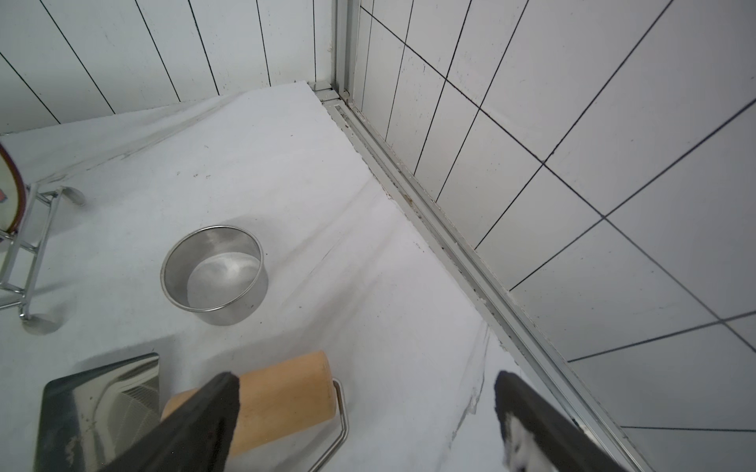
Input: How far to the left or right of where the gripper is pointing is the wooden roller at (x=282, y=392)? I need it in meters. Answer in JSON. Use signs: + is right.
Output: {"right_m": -0.05}
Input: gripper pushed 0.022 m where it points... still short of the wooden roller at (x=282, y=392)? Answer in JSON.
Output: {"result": true}
